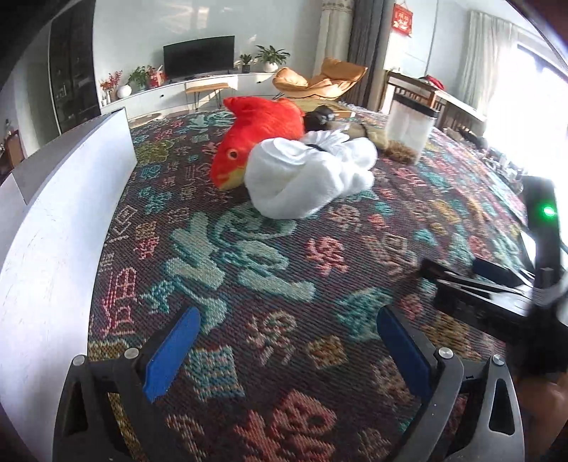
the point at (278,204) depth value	18.5 cm.
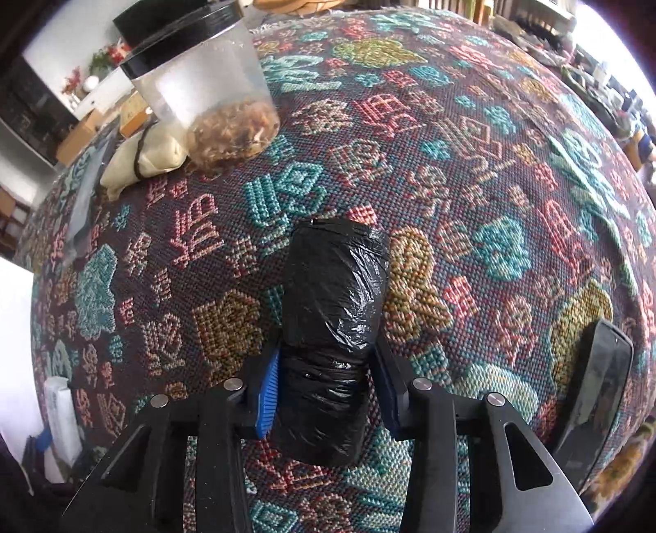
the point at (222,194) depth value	16.8 cm.
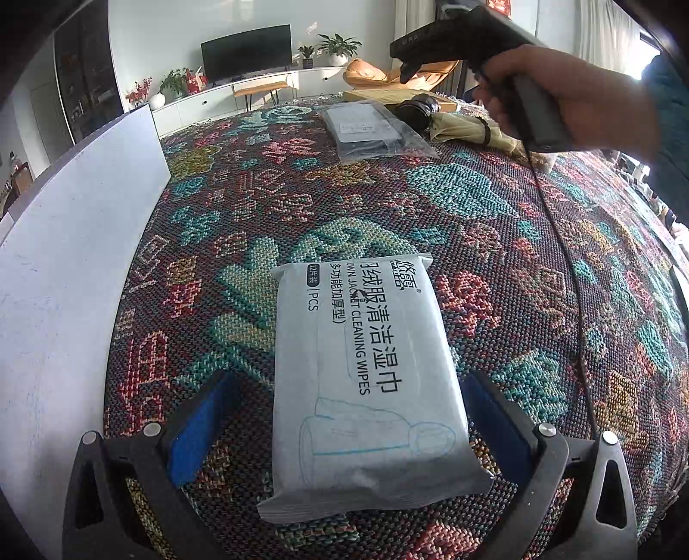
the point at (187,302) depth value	13.4 cm.
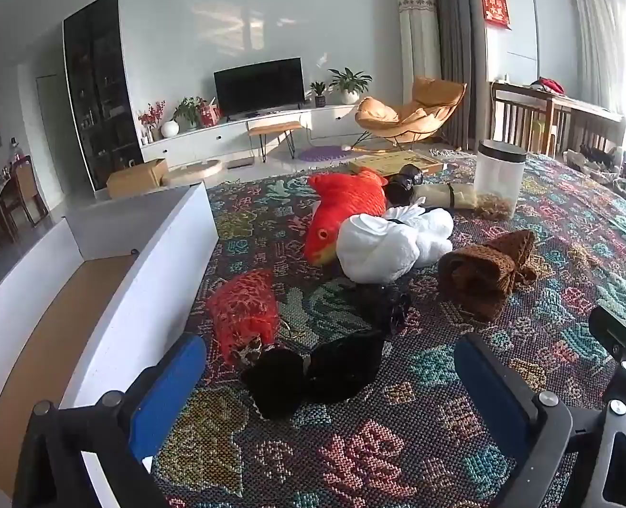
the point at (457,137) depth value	239.6 cm.
